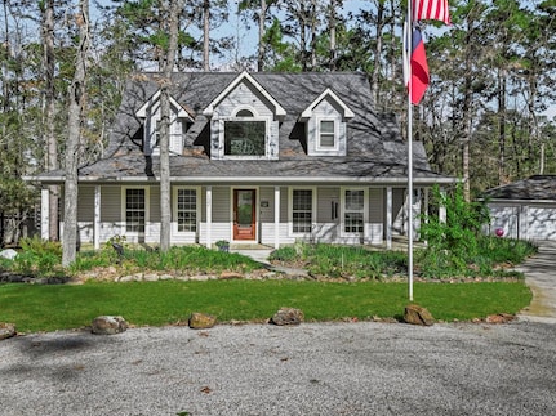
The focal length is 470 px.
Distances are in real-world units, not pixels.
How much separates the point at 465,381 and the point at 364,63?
2704cm

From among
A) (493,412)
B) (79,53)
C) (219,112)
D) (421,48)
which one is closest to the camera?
(493,412)

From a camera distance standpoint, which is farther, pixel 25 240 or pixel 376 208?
pixel 376 208

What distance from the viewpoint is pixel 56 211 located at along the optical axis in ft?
54.7

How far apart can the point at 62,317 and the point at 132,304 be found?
1.13 m

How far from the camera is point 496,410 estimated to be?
13.3 ft

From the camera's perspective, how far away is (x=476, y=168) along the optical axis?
3467 cm

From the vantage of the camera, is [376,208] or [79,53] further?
[376,208]

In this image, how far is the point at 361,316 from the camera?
278 inches

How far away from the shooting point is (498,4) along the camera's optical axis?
22373 millimetres

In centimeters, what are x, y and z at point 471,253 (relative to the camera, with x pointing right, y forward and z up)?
(426, 1074, -99)

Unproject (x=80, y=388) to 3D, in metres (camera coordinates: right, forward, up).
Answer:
(-1.82, 4.31, -1.66)

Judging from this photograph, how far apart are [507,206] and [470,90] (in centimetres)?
621

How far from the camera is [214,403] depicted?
4.04m

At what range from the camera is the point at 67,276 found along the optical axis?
9618 millimetres

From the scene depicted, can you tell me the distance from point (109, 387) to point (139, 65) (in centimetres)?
2383

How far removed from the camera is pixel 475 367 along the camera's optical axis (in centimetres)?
507

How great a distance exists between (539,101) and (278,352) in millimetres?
34792

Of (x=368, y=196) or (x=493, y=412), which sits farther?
(x=368, y=196)

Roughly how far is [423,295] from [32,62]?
17900 mm

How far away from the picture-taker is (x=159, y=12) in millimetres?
22592

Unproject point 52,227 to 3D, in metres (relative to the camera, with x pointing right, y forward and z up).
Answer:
(-8.04, 16.37, -0.69)

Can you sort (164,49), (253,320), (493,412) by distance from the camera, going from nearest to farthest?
1. (493,412)
2. (253,320)
3. (164,49)
